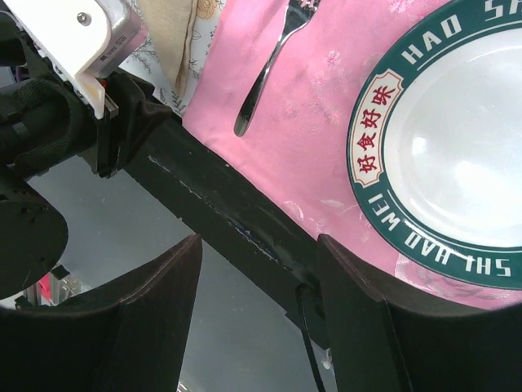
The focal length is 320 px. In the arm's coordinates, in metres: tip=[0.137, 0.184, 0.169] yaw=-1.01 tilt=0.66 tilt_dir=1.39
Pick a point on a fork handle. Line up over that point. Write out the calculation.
Fork handle: at (249, 106)
Spot straight below the gripper: (343, 161)
Offset right in the picture ≈ -0.097 m
Offset up in the picture ≈ 0.031 m
Picture right, in the arm's axes = (cos(yaw), sin(yaw)) = (cos(-1.01), sin(-1.01)) = (0.532, -0.847)
Picture up, in the arm's axes = (-sin(yaw), cos(yaw)) = (0.847, 0.532)
Move = offset right × picture right + offset up × picture up = -0.097 × (0.532, -0.847) + 0.031 × (0.847, 0.532) = (-0.025, 0.099) m
New position = tip + move = (0.137, 0.184) + (-0.025, 0.099) = (0.112, 0.283) m
Length of the move = √((-0.025)² + 0.099²) = 0.102 m
Lined up before the move (within 0.02 m)? 0.102 ≥ 0.02, so no
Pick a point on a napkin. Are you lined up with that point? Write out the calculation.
Napkin: at (169, 20)
Spot straight below the gripper: (343, 161)
Offset right in the picture ≈ -0.183 m
Offset up in the picture ≈ 0.105 m
Picture right, in the arm's axes = (cos(yaw), sin(yaw)) = (cos(-1.01), sin(-1.01)) = (0.532, -0.847)
Picture up, in the arm's axes = (-sin(yaw), cos(yaw)) = (0.847, 0.532)
Move = offset right × picture right + offset up × picture up = -0.183 × (0.532, -0.847) + 0.105 × (0.847, 0.532) = (-0.008, 0.211) m
New position = tip + move = (0.137, 0.184) + (-0.008, 0.211) = (0.129, 0.395) m
Length of the move = √((-0.008)² + 0.211²) = 0.211 m
Lined up (within 0.02 m)? 0.211 ≥ 0.02, so no
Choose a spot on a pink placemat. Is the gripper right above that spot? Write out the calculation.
Pink placemat: at (290, 154)
Spot straight below the gripper: (343, 161)
Offset right in the picture ≈ -0.054 m
Offset up in the picture ≈ -0.010 m, after correcting for the viewing angle (in raw pixels, the point is above the landing spot)
Picture right, in the arm's axes = (cos(yaw), sin(yaw)) = (cos(-1.01), sin(-1.01)) = (0.532, -0.847)
Picture up, in the arm's axes = (-sin(yaw), cos(yaw)) = (0.847, 0.532)
Move = offset right × picture right + offset up × picture up = -0.054 × (0.532, -0.847) + (-0.010) × (0.847, 0.532) = (-0.037, 0.040) m
New position = tip + move = (0.137, 0.184) + (-0.037, 0.040) = (0.100, 0.224) m
Length of the move = √((-0.037)² + 0.040²) = 0.054 m
Lined up (within 0.02 m)? 0.054 ≥ 0.02, so no
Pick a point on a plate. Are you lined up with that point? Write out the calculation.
Plate: at (434, 147)
Spot straight below the gripper: (343, 161)
Offset right in the picture ≈ 0.061 m
Offset up in the picture ≈ 0.015 m
Picture right, in the arm's axes = (cos(yaw), sin(yaw)) = (cos(-1.01), sin(-1.01)) = (0.532, -0.847)
Picture up, in the arm's axes = (-sin(yaw), cos(yaw)) = (0.847, 0.532)
Move = offset right × picture right + offset up × picture up = 0.061 × (0.532, -0.847) + 0.015 × (0.847, 0.532) = (0.045, -0.044) m
New position = tip + move = (0.137, 0.184) + (0.045, -0.044) = (0.182, 0.140) m
Length of the move = √(0.045² + (-0.044)²) = 0.063 m
Lined up (within 0.02 m)? 0.063 ≥ 0.02, so no
